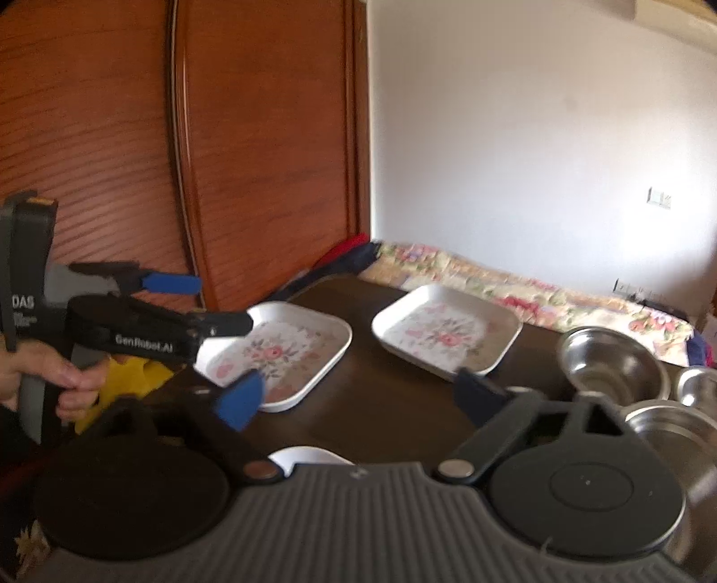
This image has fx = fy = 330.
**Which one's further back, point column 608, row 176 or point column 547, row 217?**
Point column 547, row 217.

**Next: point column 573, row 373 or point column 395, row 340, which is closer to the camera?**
Point column 573, row 373.

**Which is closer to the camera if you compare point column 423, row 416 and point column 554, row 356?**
Point column 423, row 416.

